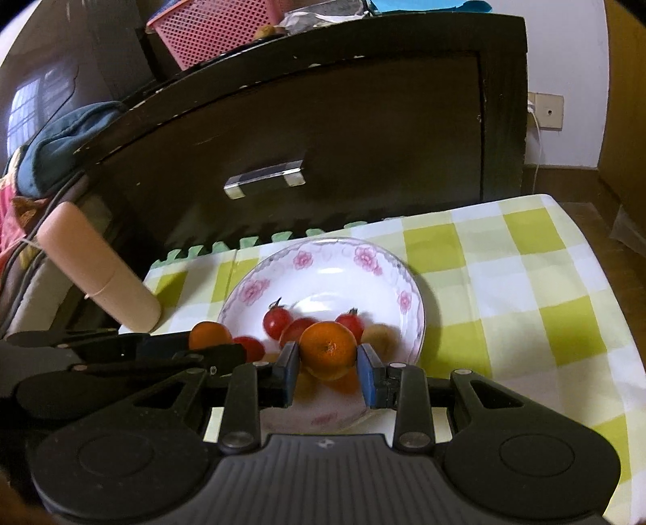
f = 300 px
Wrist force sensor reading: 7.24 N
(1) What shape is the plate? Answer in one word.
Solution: Round
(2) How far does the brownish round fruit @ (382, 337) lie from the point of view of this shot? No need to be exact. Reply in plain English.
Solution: Close to 213 millimeters.
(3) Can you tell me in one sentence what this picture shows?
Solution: A black robotic gripper reaches over a flower-patterned plate of tomatoes and other round produce on a checkered cloth, with a dark wooden piece of furniture with a metal handle behind it.
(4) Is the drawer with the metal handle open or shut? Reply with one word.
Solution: Shut
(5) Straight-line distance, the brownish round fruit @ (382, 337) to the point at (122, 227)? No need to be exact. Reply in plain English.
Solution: That's roughly 420 millimeters.
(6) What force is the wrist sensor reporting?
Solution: The wrist force sensor reads 7.24 N.
